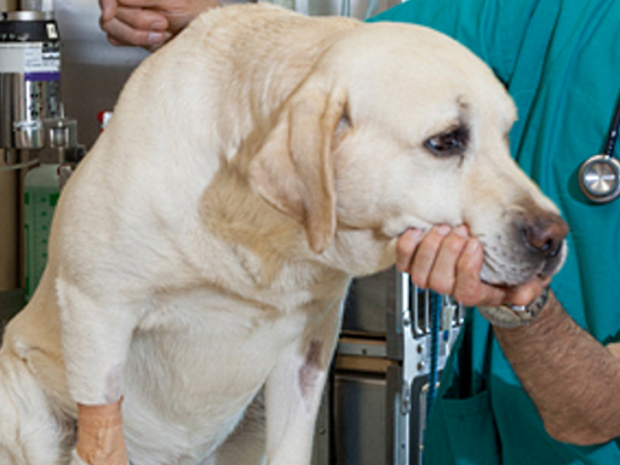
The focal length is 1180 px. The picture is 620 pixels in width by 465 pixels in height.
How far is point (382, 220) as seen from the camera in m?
0.89

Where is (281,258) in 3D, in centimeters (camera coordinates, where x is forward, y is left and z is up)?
(97, 2, -2)

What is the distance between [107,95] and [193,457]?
1260 mm

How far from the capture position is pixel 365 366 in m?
1.94

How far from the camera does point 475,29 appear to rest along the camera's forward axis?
130cm

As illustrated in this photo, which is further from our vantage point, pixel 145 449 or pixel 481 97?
pixel 145 449

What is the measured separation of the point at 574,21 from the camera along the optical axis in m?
1.24

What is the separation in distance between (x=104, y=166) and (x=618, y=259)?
0.54 metres

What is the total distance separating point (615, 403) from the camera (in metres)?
1.10

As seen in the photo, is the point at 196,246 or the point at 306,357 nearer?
the point at 196,246

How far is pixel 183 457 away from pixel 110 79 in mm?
1280

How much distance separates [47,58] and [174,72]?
3.53 ft

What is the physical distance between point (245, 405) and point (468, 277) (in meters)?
0.36

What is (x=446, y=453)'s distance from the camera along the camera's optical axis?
1351mm

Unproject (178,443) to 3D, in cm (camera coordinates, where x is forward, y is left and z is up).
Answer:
(116, 13, -21)

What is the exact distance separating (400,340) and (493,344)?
0.58 meters

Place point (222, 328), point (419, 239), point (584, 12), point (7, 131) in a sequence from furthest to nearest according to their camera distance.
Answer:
point (7, 131)
point (584, 12)
point (222, 328)
point (419, 239)

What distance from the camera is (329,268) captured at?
994mm

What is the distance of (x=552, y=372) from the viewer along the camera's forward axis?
3.57ft

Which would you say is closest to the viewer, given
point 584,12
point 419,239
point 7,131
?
point 419,239

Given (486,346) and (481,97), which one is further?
(486,346)

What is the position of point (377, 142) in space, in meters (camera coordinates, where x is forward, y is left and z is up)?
(0.86, -0.05, 0.07)

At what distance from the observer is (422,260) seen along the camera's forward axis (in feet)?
2.82
